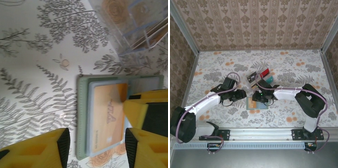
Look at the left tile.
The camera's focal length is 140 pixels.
Operator: Let me know whether pixel (x=122, y=53) is farther from the camera than 120 mm. Reply YES or NO.
Robot: YES
Operator: How much farther into the scene does pixel (x=59, y=75) lie than pixel (x=151, y=134)?
Robot: That's about 71 mm.
Operator: Need to know the nearer one: pixel (x=97, y=105) or pixel (x=151, y=119).
Robot: Going with pixel (x=151, y=119).
Operator: the depth at the tan credit card located at (x=106, y=115)?
Robot: Close to 172 mm.
Operator: Roughly how far is the pale grey-green card holder located at (x=81, y=115) from the tan credit card located at (x=106, y=115) in the actual scene?
Robot: My estimate is 34 mm.
Operator: What's the range from the camera to the pale grey-green card holder located at (x=81, y=115)?
Robot: Maybe 157 mm.
Operator: In this picture, how far from the camera is pixel (x=0, y=40)?
Robot: It's 117 mm away.
